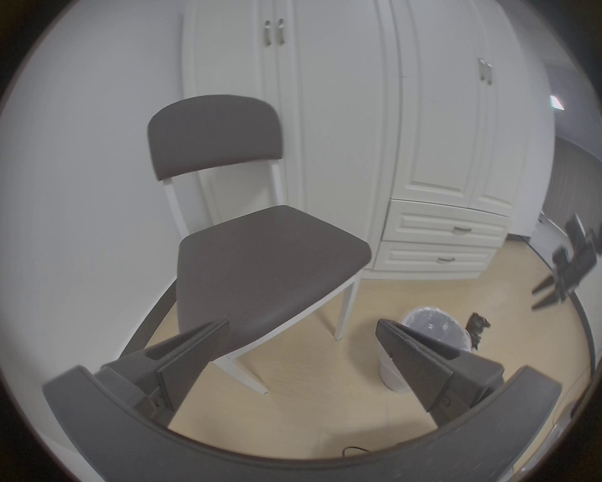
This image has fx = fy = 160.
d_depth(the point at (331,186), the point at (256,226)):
0.16 metres
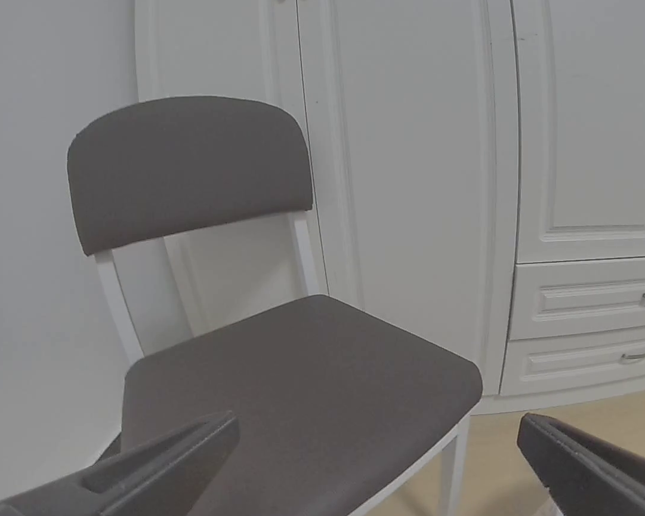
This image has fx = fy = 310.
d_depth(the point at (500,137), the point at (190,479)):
0.42 metres
